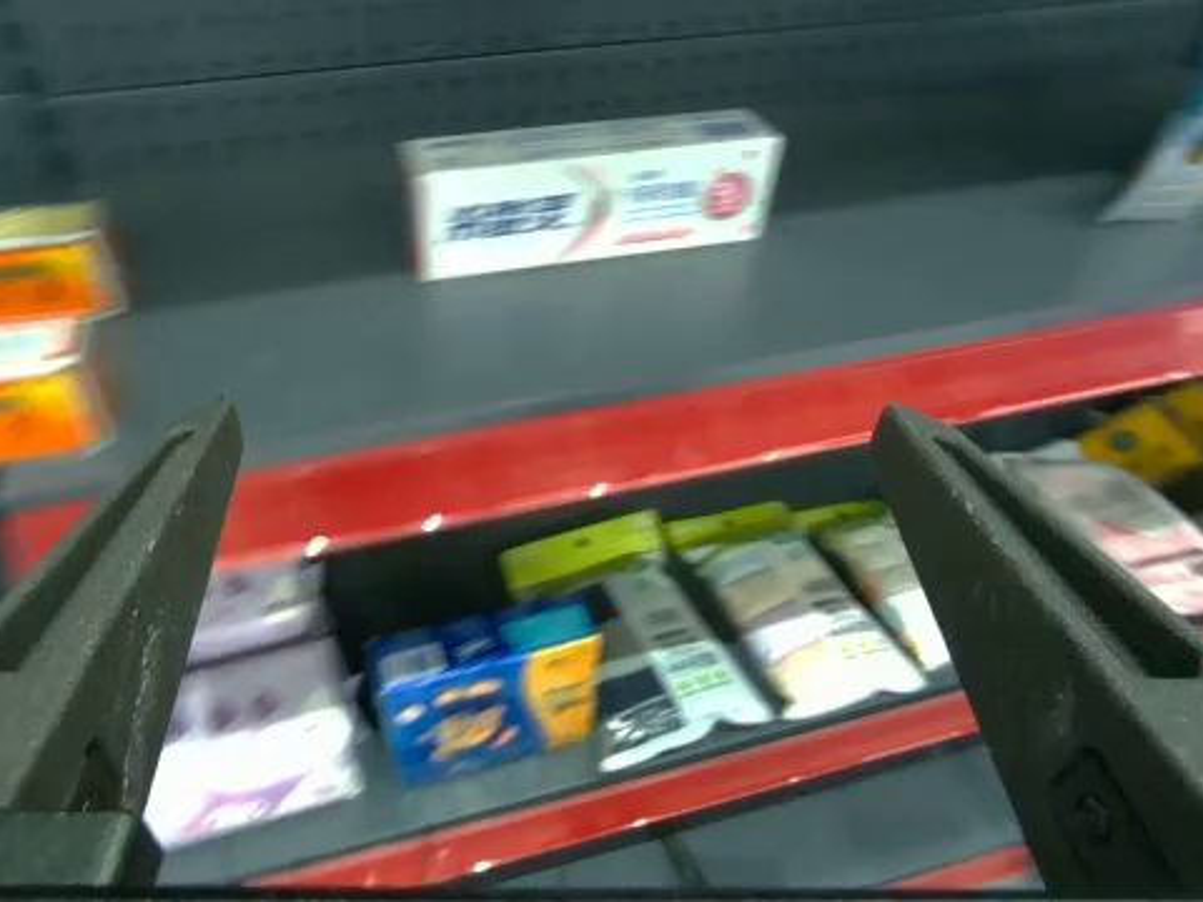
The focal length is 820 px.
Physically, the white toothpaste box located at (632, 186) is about 7.8 in in length.
